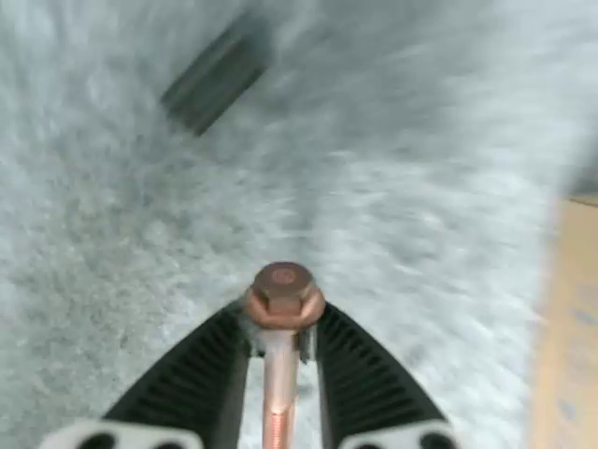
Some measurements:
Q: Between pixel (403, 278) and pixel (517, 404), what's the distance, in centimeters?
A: 9.7 cm
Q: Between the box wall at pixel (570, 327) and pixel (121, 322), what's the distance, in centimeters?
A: 18.9 cm
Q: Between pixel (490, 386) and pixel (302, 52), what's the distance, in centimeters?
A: 17.9 cm
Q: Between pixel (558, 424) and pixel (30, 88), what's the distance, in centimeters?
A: 25.1 cm
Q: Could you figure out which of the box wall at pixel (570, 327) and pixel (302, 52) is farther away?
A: the box wall at pixel (570, 327)
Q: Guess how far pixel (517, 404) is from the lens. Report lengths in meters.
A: 0.215 m
